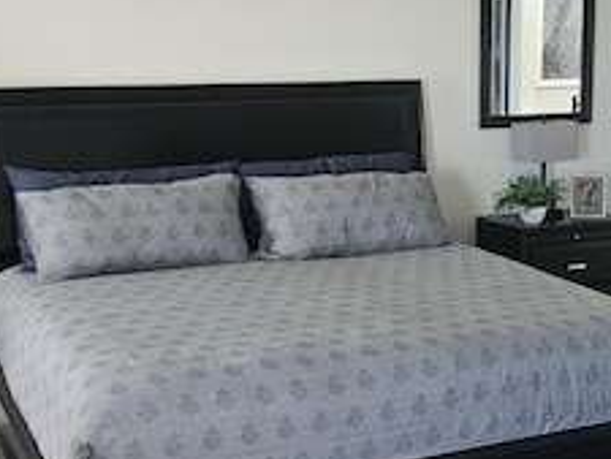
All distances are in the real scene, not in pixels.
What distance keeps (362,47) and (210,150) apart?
90 centimetres

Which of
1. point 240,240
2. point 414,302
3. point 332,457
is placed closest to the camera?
point 332,457

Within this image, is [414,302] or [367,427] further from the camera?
[414,302]

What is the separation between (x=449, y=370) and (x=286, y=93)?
7.17 ft

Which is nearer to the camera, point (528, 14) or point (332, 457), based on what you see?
point (332, 457)

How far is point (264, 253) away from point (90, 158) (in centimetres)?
81

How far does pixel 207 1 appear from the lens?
5.06 meters

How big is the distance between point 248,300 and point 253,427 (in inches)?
33.4

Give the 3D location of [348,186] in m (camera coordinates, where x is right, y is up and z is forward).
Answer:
(0.19, 0.18, 4.90)

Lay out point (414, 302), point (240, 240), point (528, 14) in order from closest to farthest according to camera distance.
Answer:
point (414, 302), point (240, 240), point (528, 14)

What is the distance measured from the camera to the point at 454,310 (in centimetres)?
376

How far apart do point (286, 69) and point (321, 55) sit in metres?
0.19

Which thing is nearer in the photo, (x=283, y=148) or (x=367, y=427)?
(x=367, y=427)

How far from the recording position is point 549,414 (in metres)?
3.48

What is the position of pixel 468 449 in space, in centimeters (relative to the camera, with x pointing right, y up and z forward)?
(49, -66, 339)

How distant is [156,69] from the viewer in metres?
5.04

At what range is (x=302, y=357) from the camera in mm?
3288

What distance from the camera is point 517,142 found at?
559cm

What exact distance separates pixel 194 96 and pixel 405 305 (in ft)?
5.55

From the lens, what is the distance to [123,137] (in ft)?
16.2

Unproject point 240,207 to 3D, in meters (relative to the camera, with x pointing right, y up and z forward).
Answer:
(-0.26, 0.09, 4.88)

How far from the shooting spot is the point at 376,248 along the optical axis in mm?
4835

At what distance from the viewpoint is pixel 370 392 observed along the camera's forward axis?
3.27m
